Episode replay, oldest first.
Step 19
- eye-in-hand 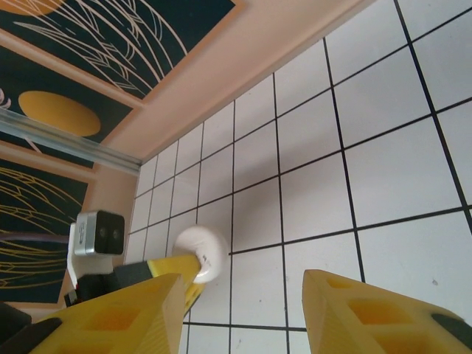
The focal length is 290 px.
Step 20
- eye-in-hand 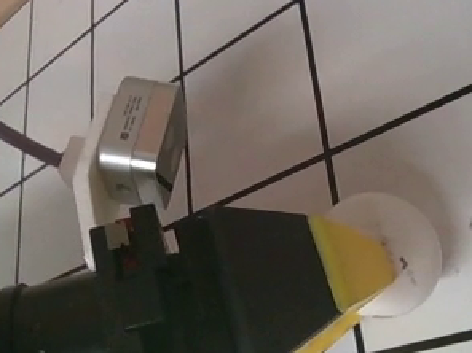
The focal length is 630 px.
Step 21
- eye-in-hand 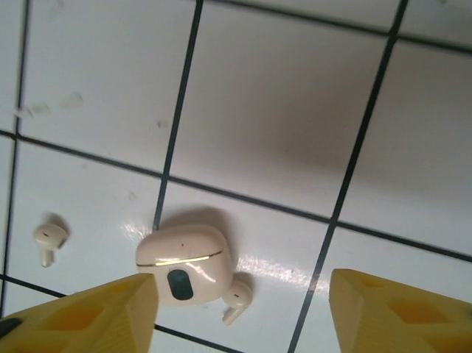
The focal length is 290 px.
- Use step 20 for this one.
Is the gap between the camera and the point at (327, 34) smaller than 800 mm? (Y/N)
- Y
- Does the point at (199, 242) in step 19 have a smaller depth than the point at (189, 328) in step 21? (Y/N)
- N
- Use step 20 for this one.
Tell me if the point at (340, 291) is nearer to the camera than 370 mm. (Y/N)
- Y
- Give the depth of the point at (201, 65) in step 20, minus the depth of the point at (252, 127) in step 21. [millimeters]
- 243 mm
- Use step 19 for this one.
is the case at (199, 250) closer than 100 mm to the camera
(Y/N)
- N
